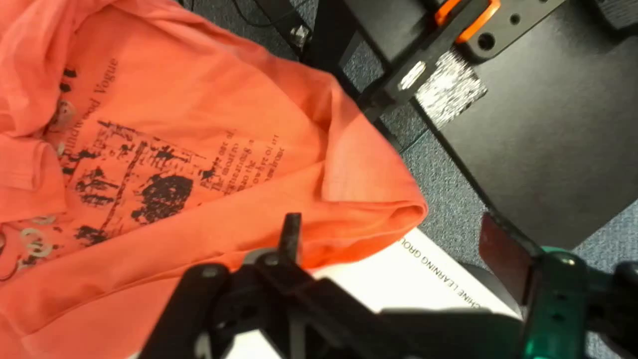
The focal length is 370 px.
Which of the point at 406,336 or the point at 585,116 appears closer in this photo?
the point at 406,336

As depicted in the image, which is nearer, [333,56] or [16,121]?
[16,121]

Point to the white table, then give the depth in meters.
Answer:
(394, 275), 0.316 meters

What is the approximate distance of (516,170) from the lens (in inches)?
10.81

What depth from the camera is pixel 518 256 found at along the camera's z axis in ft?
0.430

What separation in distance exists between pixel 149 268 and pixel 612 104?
38.3 centimetres

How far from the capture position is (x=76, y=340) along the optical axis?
298 millimetres

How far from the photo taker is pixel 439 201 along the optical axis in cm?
108.9

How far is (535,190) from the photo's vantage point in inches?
10.90

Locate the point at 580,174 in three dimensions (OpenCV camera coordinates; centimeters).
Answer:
(19.7, -0.4, 27.8)

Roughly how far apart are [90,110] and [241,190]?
0.435ft

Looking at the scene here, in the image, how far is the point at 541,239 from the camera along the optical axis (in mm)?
281

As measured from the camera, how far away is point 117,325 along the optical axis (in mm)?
300

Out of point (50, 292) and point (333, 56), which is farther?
point (333, 56)

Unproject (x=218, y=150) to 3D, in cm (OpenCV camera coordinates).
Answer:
(-8.3, -2.4, 29.7)

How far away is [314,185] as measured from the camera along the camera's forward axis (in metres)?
0.299

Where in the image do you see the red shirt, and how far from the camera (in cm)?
(214,94), 29.4 cm

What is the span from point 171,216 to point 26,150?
11.0cm

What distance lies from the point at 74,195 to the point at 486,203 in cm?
32.2
